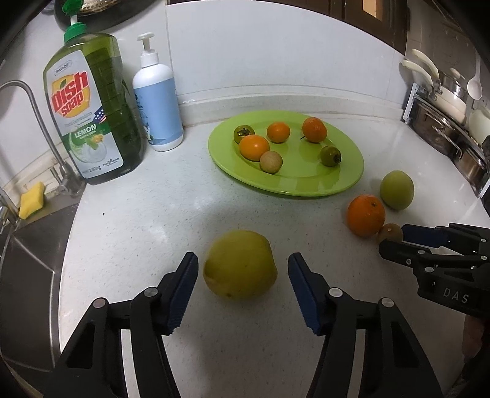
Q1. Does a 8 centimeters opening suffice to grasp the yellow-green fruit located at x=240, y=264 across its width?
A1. Yes

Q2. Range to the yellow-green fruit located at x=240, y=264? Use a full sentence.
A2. Relative to the camera, the yellow-green fruit located at x=240, y=264 sits at a depth of 10.5 centimeters.

